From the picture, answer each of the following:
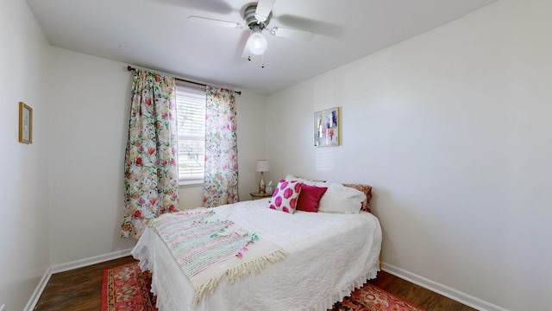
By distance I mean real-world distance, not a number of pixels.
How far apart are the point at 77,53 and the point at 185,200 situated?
223 centimetres

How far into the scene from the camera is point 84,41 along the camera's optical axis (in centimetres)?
226

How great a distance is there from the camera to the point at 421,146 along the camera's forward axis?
215cm

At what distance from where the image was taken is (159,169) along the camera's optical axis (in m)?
2.89

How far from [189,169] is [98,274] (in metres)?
1.58

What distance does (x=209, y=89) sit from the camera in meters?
3.41

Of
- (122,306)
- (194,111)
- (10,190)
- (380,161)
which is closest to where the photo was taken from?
(10,190)

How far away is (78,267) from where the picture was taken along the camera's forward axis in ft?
8.10

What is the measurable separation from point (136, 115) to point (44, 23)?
1.09 m

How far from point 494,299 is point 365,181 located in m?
1.39

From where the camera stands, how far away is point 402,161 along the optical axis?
7.50 feet

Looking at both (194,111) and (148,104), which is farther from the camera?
(194,111)

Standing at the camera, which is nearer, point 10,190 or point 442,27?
point 10,190

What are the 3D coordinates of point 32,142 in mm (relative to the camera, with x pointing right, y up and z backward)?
(-2119, 109, -1858)

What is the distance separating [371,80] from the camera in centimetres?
255

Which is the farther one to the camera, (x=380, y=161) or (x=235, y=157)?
(x=235, y=157)

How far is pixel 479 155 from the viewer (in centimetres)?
180

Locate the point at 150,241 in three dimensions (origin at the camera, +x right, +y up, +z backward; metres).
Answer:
(-1.19, -0.81, -2.03)

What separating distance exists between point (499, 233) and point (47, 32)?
4463 millimetres

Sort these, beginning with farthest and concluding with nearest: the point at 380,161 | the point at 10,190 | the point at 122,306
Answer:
the point at 380,161 > the point at 122,306 > the point at 10,190

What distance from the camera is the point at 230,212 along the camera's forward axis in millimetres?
2459

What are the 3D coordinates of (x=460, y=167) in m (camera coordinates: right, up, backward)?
(1.64, -0.10, -1.91)

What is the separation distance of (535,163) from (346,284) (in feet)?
5.53
